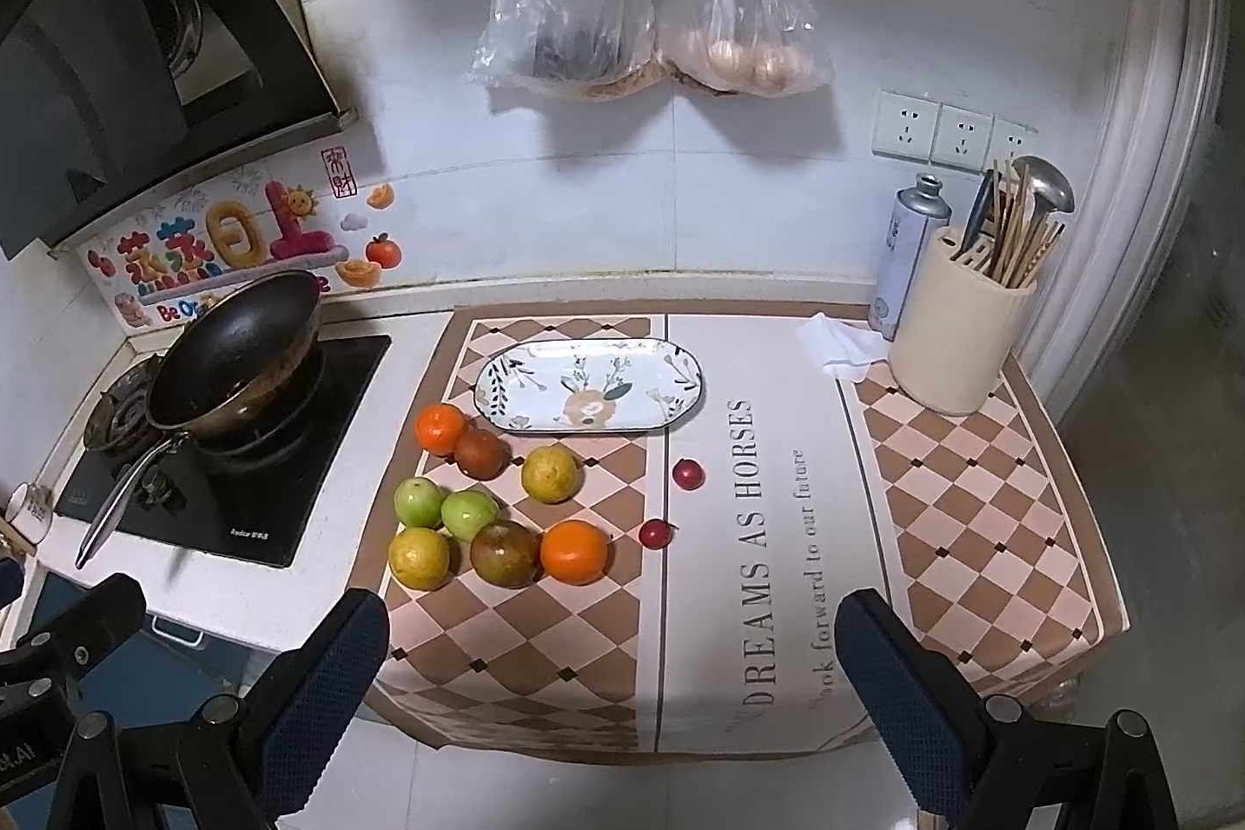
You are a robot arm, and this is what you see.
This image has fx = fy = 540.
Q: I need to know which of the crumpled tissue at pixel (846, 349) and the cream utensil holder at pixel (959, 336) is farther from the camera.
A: crumpled tissue
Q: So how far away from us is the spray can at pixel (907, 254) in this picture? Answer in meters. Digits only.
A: 0.588
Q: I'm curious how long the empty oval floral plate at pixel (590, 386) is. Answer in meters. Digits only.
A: 0.278
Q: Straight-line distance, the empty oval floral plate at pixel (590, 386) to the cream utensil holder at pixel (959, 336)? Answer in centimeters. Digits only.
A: 45.2
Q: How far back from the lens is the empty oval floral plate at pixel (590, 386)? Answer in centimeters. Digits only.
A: 65.6
